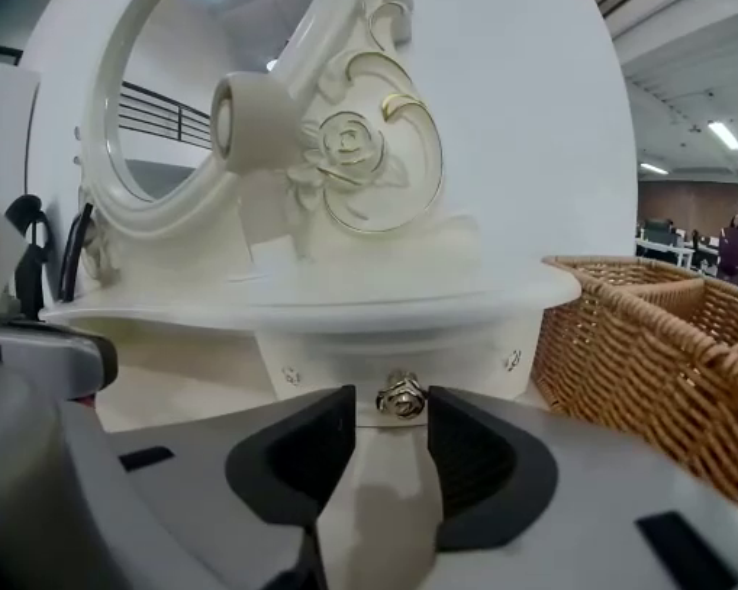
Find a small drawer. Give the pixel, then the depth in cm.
(337, 357), 12.9 centimeters
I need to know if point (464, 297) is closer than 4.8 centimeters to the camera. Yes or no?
no
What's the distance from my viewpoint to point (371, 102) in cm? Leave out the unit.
16.3
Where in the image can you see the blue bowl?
no blue bowl in view
